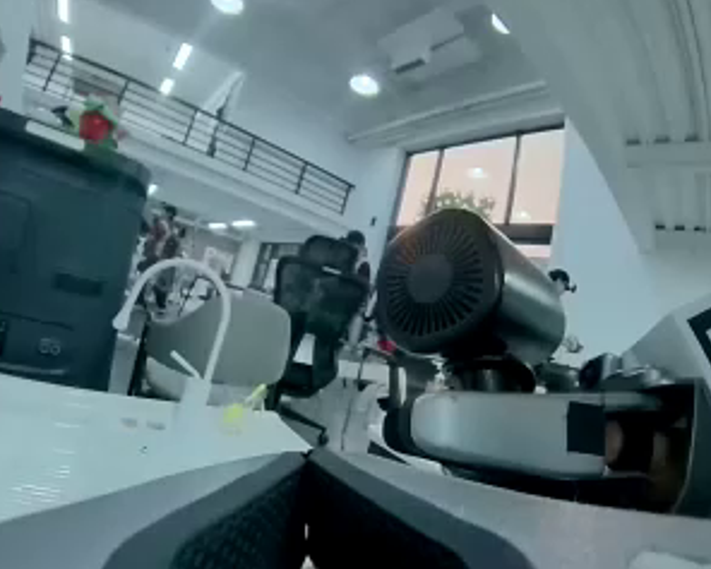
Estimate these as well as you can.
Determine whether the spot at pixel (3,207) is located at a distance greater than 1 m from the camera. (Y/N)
N
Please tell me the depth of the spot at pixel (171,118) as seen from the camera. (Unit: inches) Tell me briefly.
The spot at pixel (171,118) is at a depth of 207.6 in.
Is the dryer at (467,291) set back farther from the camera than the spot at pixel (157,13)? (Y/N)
N
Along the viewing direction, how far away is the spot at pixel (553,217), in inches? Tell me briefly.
Relative to the camera, the spot at pixel (553,217) sits at a depth of 189.2 in.
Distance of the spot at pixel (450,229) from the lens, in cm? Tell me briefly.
From where the picture was taken, the spot at pixel (450,229) is about 17.3 cm away.
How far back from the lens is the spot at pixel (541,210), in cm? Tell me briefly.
The distance from the camera to the spot at pixel (541,210) is 494.8 cm.
